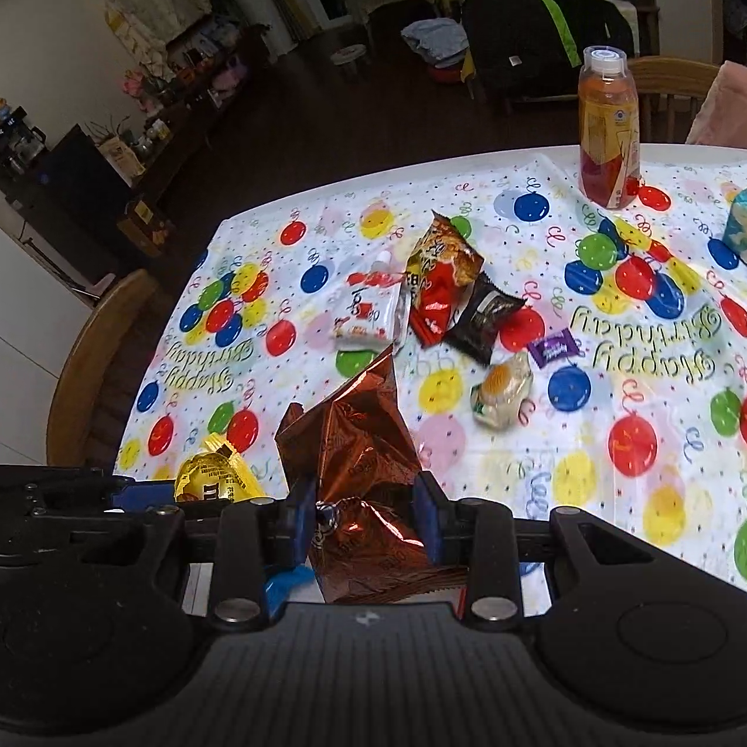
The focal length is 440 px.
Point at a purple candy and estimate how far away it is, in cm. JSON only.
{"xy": [558, 346], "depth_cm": 35.8}
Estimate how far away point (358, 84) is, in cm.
241.8
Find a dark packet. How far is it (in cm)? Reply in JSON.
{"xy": [473, 336], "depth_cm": 38.0}
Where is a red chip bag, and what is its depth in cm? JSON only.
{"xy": [444, 264], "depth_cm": 38.1}
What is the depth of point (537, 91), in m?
1.452
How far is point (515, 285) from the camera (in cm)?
41.1
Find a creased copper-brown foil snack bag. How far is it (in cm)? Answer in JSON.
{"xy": [352, 441], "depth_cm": 14.4}
